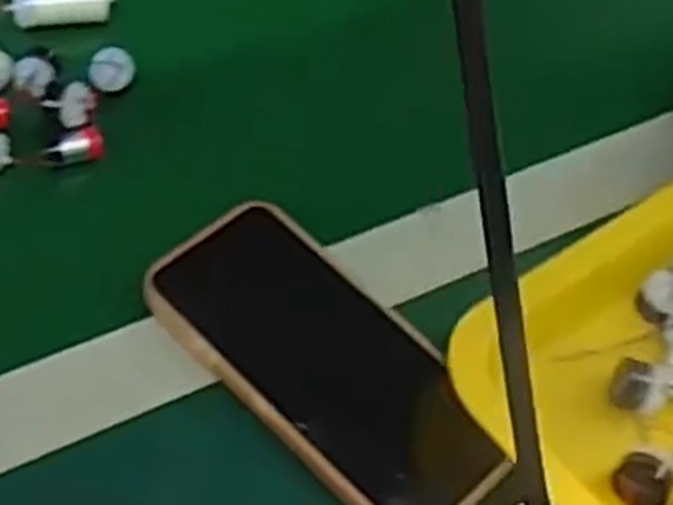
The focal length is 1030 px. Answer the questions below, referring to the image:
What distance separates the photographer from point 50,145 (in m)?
0.489

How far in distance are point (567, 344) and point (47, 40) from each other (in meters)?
0.318

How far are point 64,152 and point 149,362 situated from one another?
11.9 cm

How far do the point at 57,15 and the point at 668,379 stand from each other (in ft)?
1.160

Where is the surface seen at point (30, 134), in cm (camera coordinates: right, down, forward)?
(-15.0, -5.8, 49.4)

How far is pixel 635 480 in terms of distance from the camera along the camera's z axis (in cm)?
40.8

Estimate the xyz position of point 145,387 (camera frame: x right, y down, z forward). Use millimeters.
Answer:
(-82, 58, 438)

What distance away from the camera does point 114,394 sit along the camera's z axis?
17.17 inches

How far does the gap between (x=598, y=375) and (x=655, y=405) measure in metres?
0.027

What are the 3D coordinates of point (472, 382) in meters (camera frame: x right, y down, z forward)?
(0.051, 0.050, 0.406)

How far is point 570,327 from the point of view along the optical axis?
0.459m

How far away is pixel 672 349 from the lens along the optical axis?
0.457m

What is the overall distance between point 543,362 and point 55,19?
1.022 feet

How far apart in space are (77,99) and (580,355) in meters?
0.257

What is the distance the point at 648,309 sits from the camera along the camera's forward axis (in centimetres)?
47.7

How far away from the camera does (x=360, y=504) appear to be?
1.308 feet

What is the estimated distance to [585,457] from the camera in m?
0.420

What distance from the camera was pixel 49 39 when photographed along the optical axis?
0.558 meters
